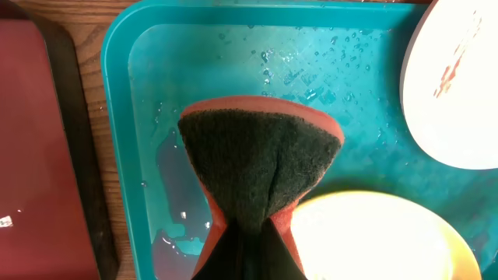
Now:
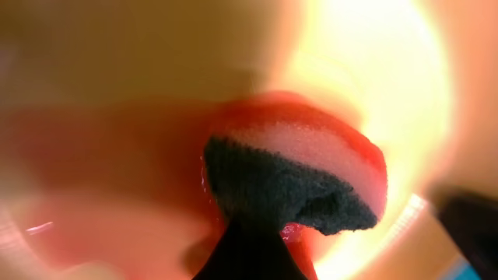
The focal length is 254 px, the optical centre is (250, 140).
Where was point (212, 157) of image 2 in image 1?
moved
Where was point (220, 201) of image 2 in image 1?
moved
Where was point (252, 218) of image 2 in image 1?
moved
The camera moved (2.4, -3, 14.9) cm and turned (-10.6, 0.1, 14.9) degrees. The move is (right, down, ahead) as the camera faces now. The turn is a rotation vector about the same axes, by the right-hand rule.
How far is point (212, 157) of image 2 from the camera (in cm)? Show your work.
In image 1: it moved, so can't triangulate
Depth by eye ≈ 7.6 cm
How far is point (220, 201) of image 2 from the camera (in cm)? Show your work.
In image 1: it moved, so can't triangulate
Depth by eye ≈ 7.9 cm
